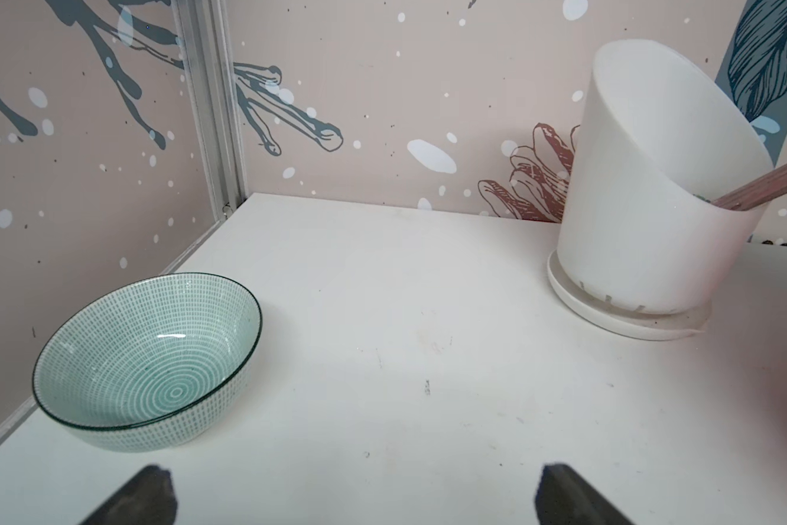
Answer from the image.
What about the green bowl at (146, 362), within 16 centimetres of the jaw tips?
no
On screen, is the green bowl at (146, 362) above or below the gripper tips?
above
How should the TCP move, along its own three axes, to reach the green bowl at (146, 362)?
13.3 centimetres left, 8.3 centimetres down and 13.4 centimetres forward
